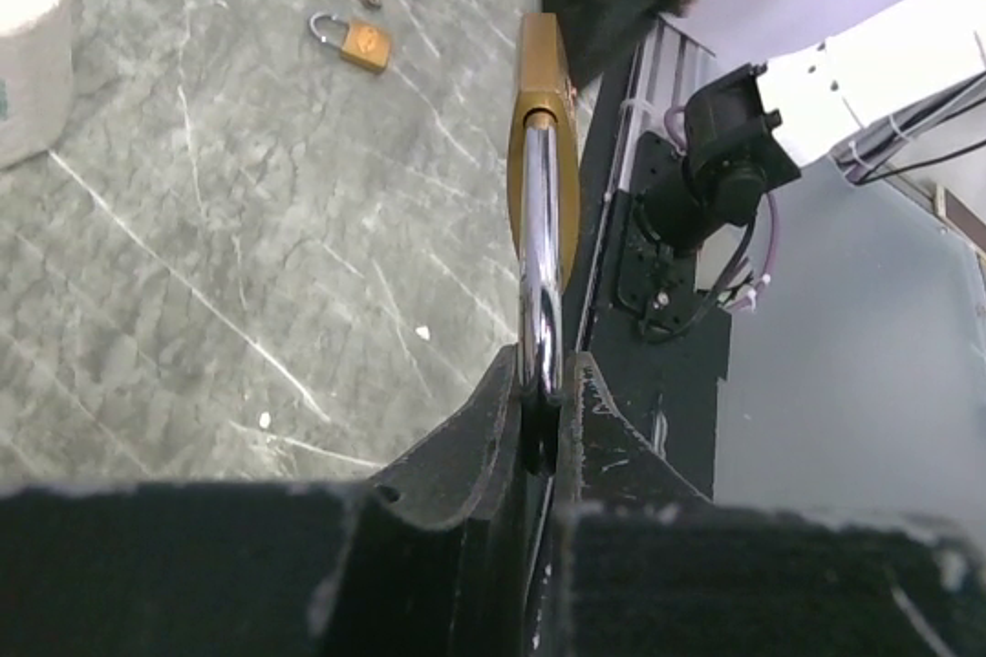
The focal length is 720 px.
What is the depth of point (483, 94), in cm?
57.1
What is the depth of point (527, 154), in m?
0.141
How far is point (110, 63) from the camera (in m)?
0.412
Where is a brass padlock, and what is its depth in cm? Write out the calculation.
Pixel: (363, 46)
Edge pixels: (309, 20), (389, 56)
Size in the image = sqrt((389 - 309)**2 + (56 - 20)**2) = 88 px
Physical size ~ 6.1 cm
Distance from the camera = focal length * physical size / size in the image = 720 * 6.1 / 88 = 49.9 cm
